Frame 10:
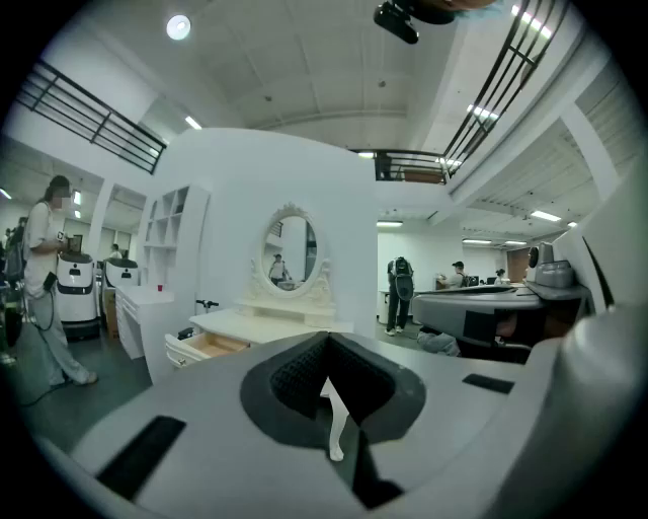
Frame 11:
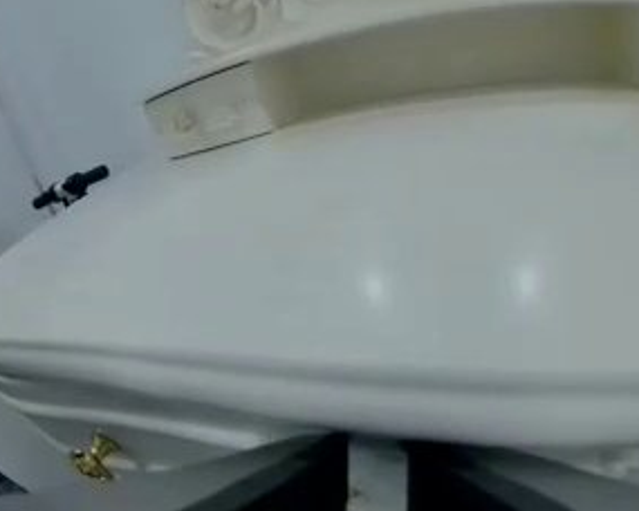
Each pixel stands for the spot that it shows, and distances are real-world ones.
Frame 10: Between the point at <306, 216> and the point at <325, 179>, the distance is 341 millimetres.
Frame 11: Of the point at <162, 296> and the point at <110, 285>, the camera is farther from the point at <110, 285>.
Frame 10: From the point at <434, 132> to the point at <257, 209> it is 4711 millimetres.
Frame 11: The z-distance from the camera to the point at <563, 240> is 89 millimetres.
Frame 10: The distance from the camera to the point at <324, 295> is 982 millimetres.
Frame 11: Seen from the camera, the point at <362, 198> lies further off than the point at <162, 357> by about 46 millimetres.
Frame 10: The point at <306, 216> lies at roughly 1061 millimetres from the camera.
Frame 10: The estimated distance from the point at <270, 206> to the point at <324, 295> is 816 millimetres.
